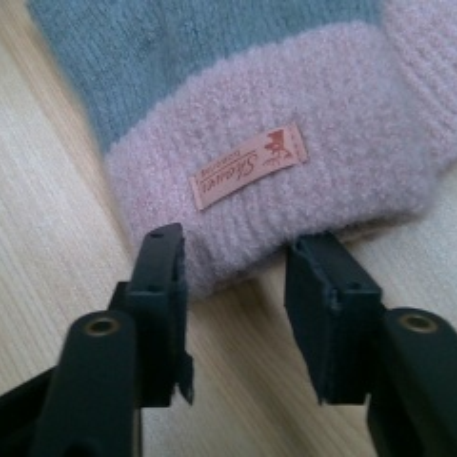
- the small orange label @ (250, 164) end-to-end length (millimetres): 31
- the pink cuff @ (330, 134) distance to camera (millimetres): 105
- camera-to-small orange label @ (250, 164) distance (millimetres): 109
